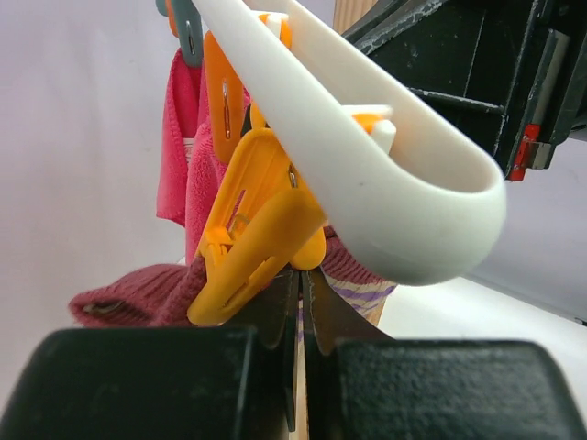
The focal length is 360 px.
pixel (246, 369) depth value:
3.5 cm
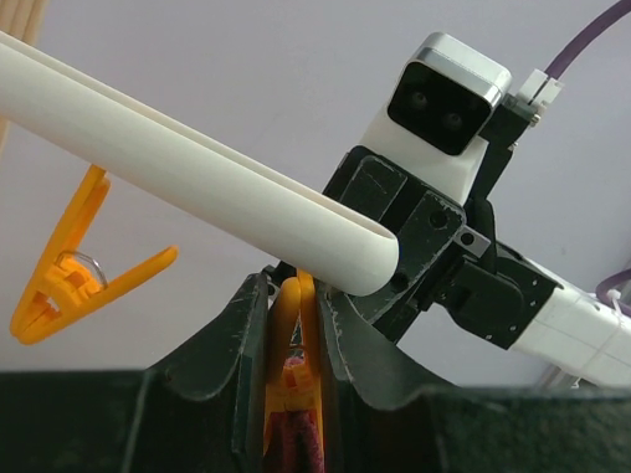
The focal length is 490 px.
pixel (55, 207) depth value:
56.5 cm
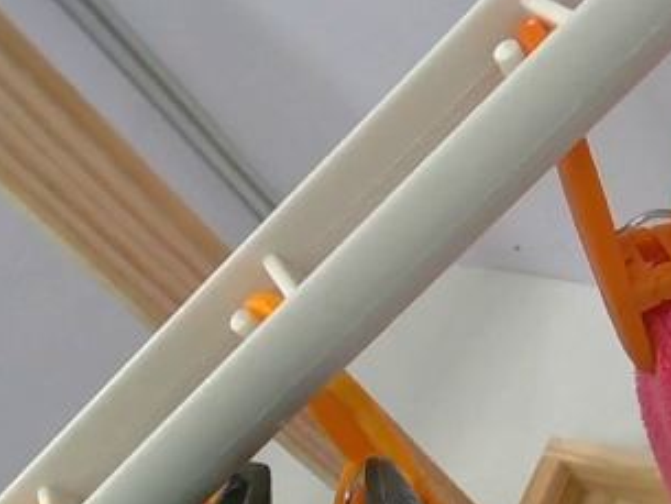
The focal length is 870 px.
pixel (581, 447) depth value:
58.2 cm
